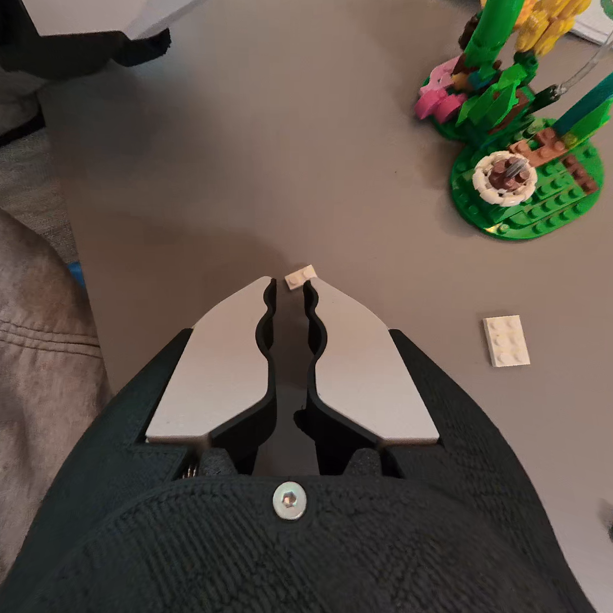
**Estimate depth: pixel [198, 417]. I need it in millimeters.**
67 mm.

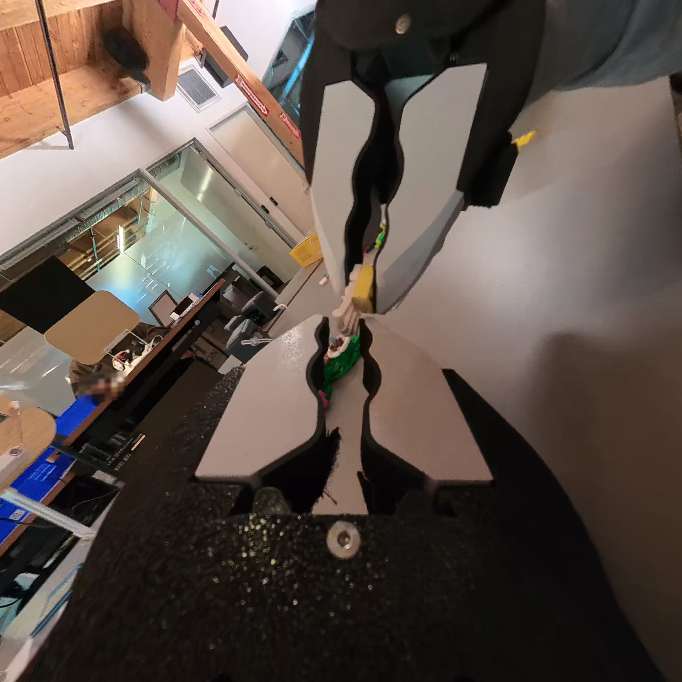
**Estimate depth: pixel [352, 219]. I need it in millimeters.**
123 mm.

